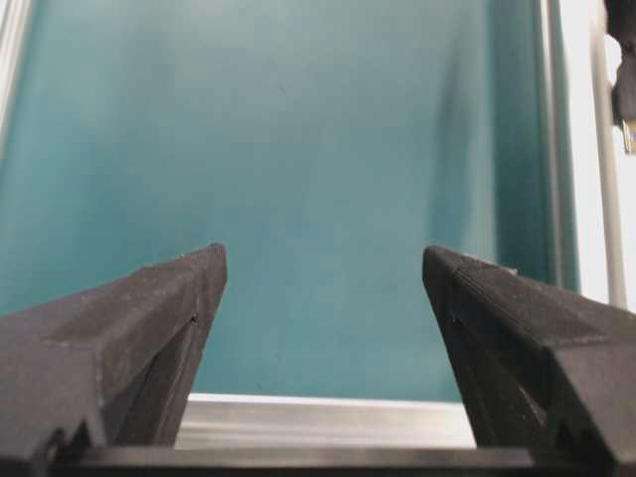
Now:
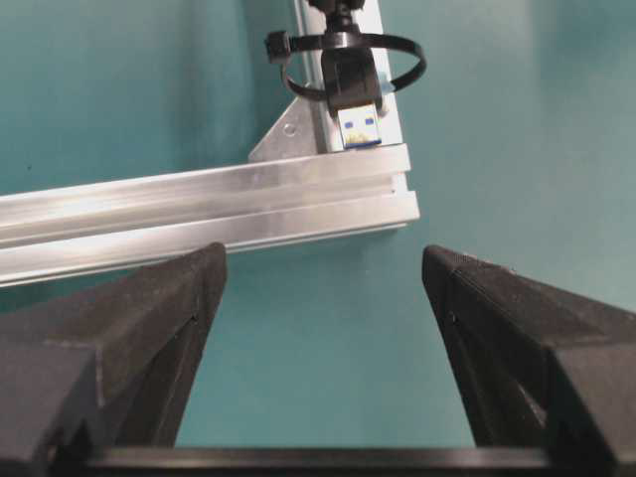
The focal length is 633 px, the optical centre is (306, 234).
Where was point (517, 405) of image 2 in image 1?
on the gripper
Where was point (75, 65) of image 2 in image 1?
[333, 264]
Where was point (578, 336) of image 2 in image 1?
on the gripper
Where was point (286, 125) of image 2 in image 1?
hidden
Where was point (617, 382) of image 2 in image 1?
on the gripper
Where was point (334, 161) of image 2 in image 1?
hidden
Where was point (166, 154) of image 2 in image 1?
[407, 367]
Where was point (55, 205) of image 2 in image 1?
[314, 416]
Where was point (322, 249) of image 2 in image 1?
out of view
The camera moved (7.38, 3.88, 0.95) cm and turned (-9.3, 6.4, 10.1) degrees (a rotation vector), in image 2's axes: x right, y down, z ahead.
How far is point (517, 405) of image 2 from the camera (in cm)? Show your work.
Same point in image 1: it moves with the camera, so can't triangulate
Estimated depth ≈ 12.1 cm
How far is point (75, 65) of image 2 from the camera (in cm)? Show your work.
Same point in image 1: (333, 264)
Lens distortion: small
Without the rotation = (333, 264) rotated by (9.3, -6.4, -10.1) degrees = (258, 162)
Disparity in x = 258 - 75 = 183 px
Pixels from centre = 258 - 306 = -48 px
Depth = (focal length × move right - pixels from centre × move ahead) / disparity = (633 × 7.38 - (-48) × 0.95) / 183 = (4671.54 - (-45.6)) / 183 = 4717.14 / 183 = 25.8 cm
